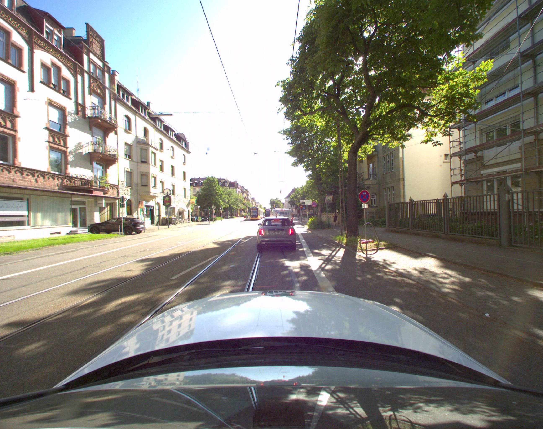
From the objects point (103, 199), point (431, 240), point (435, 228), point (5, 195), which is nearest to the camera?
point (431, 240)

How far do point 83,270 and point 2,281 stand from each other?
1600mm

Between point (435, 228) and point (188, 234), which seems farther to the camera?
point (188, 234)

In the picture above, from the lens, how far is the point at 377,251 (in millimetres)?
8396

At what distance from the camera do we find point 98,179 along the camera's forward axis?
19.9 metres

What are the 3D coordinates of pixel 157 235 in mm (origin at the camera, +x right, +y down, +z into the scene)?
(-10981, 2029, 18892)

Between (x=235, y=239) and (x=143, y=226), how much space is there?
11669mm

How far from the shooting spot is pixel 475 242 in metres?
8.37

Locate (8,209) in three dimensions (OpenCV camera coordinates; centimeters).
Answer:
(-1778, -27, 1353)

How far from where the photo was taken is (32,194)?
587 inches

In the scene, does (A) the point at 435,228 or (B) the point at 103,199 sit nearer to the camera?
(A) the point at 435,228

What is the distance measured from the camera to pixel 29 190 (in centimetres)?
1463

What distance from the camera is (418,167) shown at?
73.5ft

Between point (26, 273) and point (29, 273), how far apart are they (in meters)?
0.15

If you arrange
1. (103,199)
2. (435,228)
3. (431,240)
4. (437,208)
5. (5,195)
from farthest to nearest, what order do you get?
(437,208), (103,199), (5,195), (435,228), (431,240)

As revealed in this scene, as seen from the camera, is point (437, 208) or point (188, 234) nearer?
point (188, 234)

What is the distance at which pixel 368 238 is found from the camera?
10705mm

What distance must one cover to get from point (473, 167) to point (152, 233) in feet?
89.6

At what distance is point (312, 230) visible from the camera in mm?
19585

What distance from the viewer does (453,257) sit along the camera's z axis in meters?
6.19

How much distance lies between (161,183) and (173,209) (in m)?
5.87

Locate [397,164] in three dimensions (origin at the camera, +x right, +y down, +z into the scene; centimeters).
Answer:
(1376, -545, 2293)

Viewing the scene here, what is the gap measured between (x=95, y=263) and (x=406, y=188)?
26.2m
